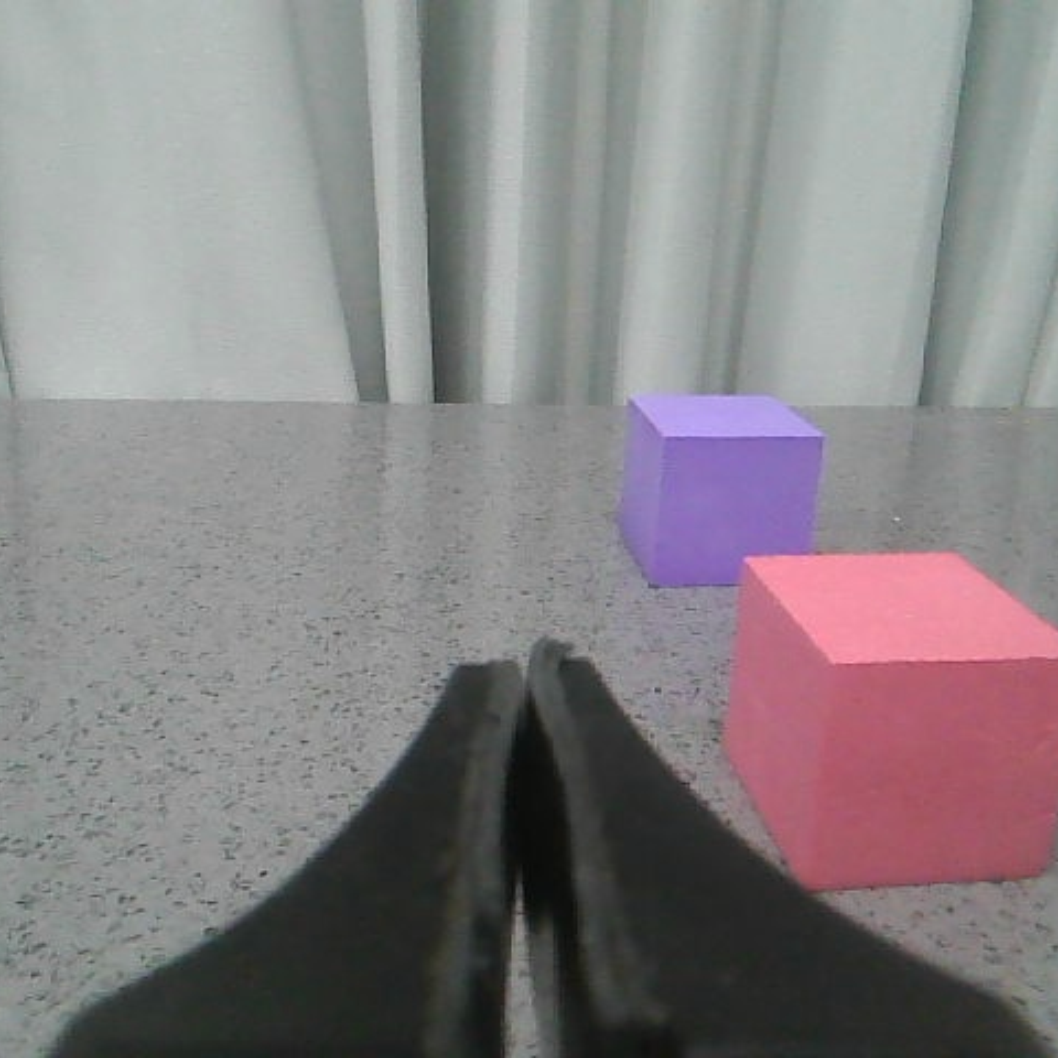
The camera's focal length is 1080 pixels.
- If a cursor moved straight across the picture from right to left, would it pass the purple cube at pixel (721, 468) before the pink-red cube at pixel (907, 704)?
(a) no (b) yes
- (a) no
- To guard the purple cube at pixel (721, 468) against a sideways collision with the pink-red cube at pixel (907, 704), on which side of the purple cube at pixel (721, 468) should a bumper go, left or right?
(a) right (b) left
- (a) right
